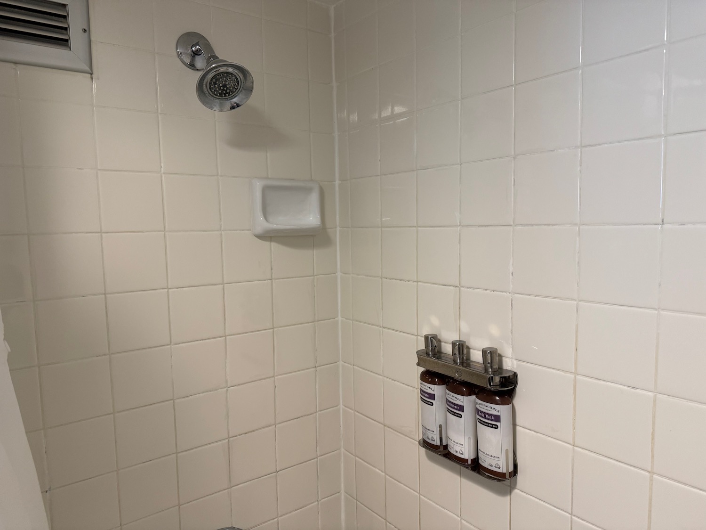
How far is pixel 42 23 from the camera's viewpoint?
1036 mm

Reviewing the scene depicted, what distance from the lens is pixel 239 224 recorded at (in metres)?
1.32

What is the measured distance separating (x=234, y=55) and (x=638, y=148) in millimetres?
1049

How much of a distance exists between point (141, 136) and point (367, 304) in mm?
788

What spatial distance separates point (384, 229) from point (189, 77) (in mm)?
678

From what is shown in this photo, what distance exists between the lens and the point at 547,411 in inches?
37.6

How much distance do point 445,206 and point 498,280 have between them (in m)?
0.23

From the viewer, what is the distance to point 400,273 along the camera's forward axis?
130 cm

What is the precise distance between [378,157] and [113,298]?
0.81 meters

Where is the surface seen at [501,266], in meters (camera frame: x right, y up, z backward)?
(0.33, 0.00, -1.02)

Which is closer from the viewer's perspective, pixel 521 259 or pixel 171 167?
pixel 521 259

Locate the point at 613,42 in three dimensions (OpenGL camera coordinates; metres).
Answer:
(0.46, 0.40, -0.81)

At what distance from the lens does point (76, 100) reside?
108cm

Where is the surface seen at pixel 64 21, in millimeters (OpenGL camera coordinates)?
(-671, 565, -1058)

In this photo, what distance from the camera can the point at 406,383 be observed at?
1.30 meters

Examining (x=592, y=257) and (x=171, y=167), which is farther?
(x=171, y=167)

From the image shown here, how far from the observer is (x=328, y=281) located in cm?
151

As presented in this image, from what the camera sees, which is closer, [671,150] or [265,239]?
[671,150]

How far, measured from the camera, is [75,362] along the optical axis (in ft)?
3.61

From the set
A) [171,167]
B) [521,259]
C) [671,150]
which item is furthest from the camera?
[171,167]

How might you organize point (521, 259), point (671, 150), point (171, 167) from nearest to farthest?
point (671, 150), point (521, 259), point (171, 167)

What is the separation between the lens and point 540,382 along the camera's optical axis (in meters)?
0.97

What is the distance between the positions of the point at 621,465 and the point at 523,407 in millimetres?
208
